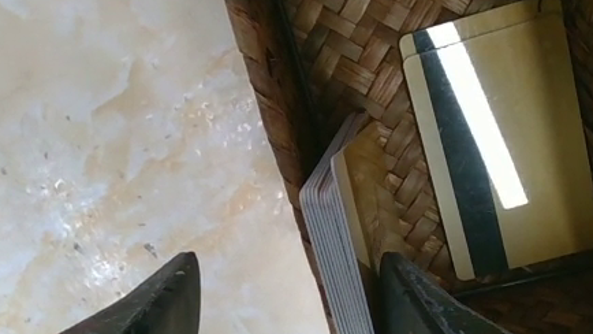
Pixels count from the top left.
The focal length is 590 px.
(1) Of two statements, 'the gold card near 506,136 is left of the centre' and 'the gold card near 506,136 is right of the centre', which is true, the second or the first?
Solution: The second
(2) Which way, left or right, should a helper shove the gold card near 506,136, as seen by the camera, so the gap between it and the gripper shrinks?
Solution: Left
